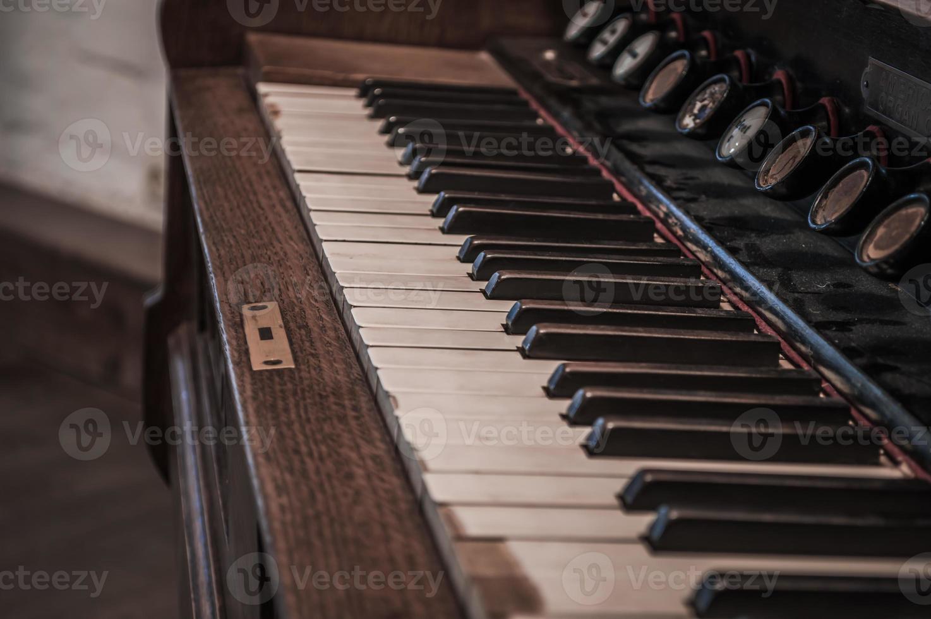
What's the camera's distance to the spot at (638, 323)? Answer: 52.2 cm
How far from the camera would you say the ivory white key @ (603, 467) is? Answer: 44.1 cm
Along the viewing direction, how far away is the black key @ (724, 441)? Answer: 45.4 cm
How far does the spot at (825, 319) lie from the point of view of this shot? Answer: 50.7 cm
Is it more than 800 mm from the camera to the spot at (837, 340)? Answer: No
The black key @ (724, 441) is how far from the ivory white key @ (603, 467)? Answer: 4.0 cm
